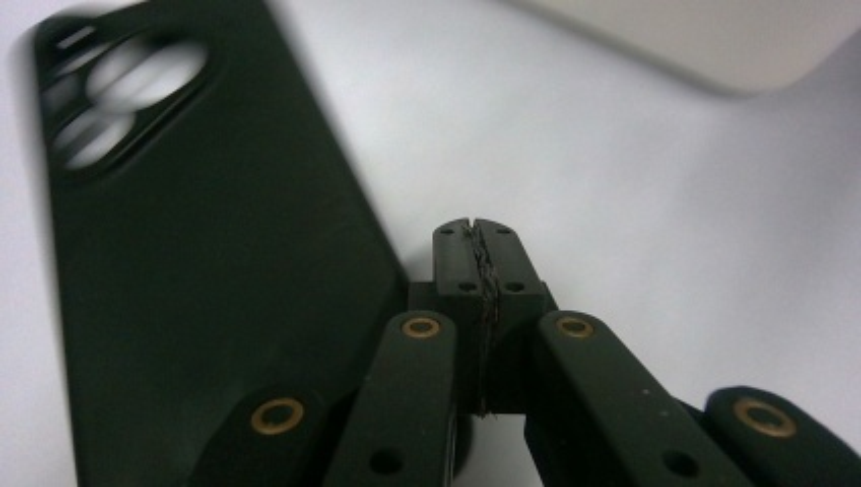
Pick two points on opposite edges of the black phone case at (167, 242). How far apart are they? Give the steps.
Actual span ≈ 7.5 cm
Endpoints: (56, 254), (375, 221)
Span in the image = √((375 − 56)² + (254 − 221)²) = 321 px
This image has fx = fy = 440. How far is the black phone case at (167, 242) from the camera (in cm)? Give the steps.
Distance from the camera = focal length × actual span ÷ span in the image = 440 × 7.5 ÷ 321 = 10.3 cm
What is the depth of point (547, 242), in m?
0.118
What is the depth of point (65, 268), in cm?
10.1
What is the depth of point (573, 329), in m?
0.075
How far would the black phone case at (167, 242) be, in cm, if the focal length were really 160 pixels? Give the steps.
Distance from the camera = focal length × actual span ÷ span in the image = 160 × 7.5 ÷ 321 = 3.7 cm
